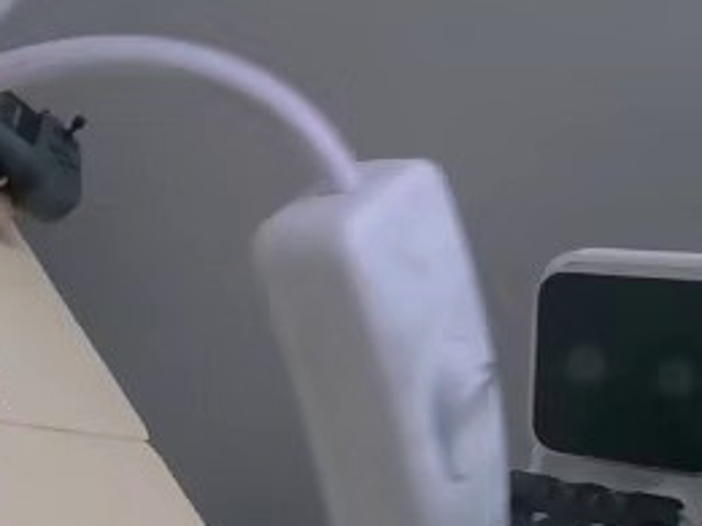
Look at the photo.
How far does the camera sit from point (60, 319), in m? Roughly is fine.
0.68 m

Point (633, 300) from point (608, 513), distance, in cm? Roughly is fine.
5 cm

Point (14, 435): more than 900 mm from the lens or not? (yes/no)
No

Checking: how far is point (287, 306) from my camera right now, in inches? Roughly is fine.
4 in

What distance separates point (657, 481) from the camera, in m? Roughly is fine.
0.22 m

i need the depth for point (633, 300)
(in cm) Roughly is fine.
22 cm

